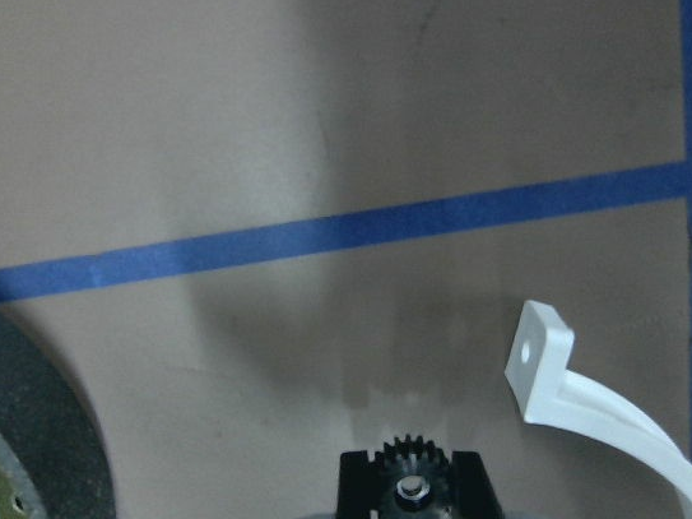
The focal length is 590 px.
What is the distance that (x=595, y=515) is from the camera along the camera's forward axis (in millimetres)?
184

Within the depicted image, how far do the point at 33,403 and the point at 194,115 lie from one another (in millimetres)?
87

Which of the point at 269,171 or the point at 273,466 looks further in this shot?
the point at 273,466

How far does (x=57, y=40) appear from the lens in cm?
15.4

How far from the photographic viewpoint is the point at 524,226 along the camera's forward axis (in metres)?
0.163

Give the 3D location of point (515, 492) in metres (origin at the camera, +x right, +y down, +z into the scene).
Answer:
(0.053, 0.073, 0.182)

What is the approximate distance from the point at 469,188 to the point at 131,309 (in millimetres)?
101

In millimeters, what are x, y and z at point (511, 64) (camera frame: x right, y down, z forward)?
(43, -50, 153)

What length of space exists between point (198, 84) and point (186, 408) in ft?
0.304

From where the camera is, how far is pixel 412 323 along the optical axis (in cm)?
17.0

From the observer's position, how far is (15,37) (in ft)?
0.504

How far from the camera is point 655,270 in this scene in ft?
0.543

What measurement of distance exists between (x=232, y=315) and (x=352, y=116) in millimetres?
65

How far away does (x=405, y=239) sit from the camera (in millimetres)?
164

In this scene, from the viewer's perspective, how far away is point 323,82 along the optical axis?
0.155 metres

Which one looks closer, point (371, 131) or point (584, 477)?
point (371, 131)

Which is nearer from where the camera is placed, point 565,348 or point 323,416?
point 565,348

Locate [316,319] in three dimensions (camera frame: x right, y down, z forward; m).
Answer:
(-0.008, 0.017, 0.170)

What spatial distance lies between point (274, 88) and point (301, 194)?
0.028 metres

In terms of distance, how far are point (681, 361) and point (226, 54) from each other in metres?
0.155

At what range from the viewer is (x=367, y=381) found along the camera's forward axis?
0.174 metres
